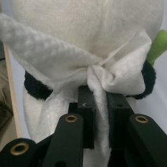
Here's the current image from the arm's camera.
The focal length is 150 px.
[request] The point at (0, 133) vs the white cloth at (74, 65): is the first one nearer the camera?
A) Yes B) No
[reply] B)
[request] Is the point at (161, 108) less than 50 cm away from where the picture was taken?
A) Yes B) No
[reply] A)
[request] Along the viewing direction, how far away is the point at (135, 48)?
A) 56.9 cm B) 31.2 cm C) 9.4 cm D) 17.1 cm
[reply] C)
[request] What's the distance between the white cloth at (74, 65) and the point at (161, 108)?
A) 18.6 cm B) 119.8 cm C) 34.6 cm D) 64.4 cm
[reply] A)
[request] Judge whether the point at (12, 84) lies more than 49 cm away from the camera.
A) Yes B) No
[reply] B)
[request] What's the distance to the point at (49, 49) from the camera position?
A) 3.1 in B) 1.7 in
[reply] A)
